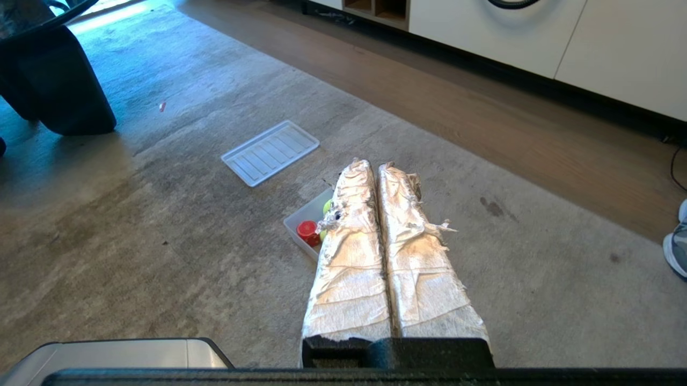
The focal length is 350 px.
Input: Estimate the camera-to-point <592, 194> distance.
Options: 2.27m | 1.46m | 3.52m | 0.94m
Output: 0.94m
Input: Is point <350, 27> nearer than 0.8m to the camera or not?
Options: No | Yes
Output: No
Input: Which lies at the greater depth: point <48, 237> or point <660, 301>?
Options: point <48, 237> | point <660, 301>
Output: point <48, 237>
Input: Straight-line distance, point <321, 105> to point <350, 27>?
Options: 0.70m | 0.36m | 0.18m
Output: 0.70m
